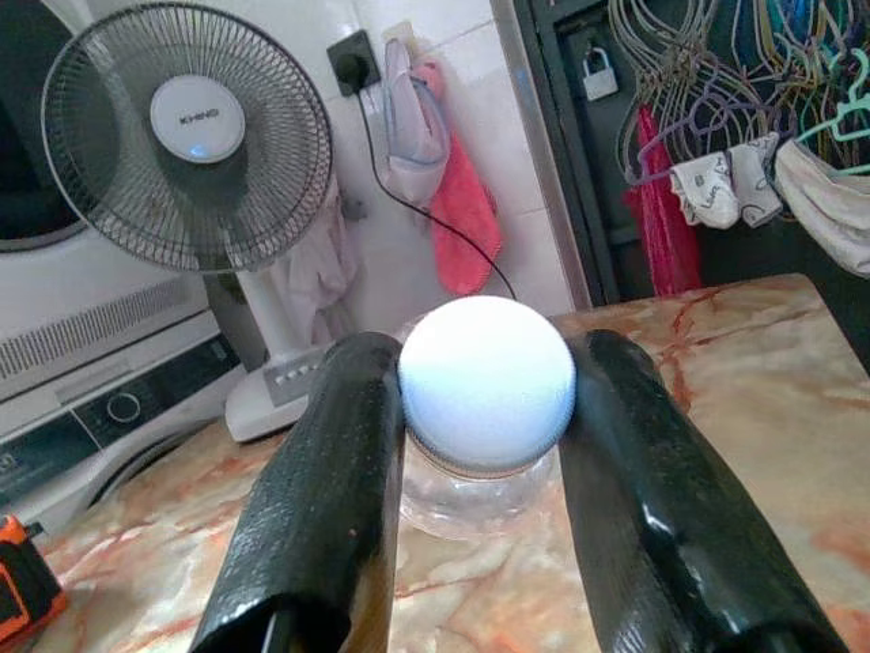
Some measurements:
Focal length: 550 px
To fit around the white round cap near (487, 377), the fingers should spread 28 mm.
The photo places the white round cap near (487, 377) at a depth of 87 mm.
